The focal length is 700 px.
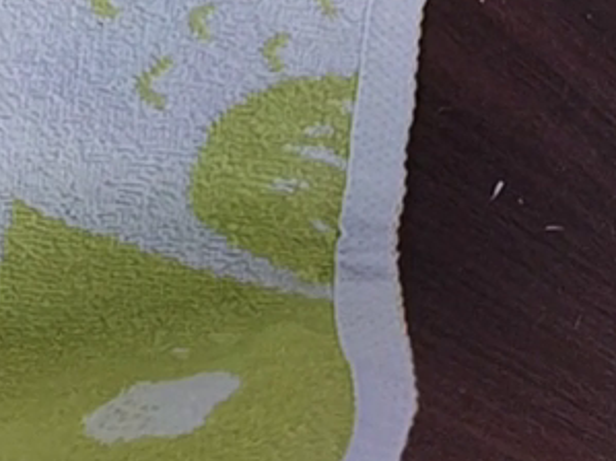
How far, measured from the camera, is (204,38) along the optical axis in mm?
146

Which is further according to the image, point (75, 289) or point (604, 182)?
point (604, 182)

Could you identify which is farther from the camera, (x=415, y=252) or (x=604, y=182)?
(x=604, y=182)

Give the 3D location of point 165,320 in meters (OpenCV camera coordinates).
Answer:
(-0.031, 0.020, 0.149)

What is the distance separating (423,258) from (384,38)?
0.181ft

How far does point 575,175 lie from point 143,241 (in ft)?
0.395

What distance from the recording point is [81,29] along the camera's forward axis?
137mm

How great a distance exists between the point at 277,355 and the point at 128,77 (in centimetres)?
6.6

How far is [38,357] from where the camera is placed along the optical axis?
139mm

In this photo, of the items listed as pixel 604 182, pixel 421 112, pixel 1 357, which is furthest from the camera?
pixel 604 182

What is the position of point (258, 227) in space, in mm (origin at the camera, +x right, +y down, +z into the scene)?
(-11, -1, 157)

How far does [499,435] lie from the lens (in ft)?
0.637

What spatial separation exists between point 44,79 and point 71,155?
0.017 m

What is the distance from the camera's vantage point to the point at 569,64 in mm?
183

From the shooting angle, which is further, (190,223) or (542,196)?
(542,196)

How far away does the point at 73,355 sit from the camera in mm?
141

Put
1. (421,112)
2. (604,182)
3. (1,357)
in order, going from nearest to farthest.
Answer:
(1,357)
(421,112)
(604,182)

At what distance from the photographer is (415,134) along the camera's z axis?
6.61 inches

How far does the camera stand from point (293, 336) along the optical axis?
151mm

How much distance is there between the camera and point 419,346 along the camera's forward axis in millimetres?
178

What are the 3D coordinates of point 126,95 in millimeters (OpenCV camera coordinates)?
(-38, -28, 142)

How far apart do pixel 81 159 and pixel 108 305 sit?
3.2cm

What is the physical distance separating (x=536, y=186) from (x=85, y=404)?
0.419ft
